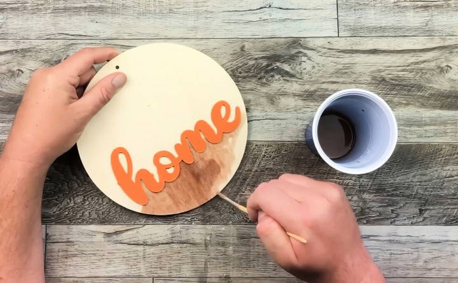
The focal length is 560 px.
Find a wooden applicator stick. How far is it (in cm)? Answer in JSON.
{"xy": [246, 211], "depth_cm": 67.1}
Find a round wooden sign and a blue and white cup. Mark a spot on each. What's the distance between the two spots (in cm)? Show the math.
Round wooden sign: at (165, 131), depth ~ 72.9 cm
Blue and white cup: at (364, 129), depth ~ 68.4 cm
Gap in the image plane ~ 24.7 cm
Depth gap = 72.9 - 68.4 = 4.5 cm
Total distance = sqrt(gap in the image plane**2 + depth gap**2) = sqrt(24.7**2 + 4.5**2) = 25.1 cm
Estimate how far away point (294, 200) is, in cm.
57.7
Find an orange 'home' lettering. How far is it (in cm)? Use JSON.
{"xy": [172, 159], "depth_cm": 72.6}
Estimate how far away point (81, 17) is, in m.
0.75
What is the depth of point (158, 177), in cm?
72.4
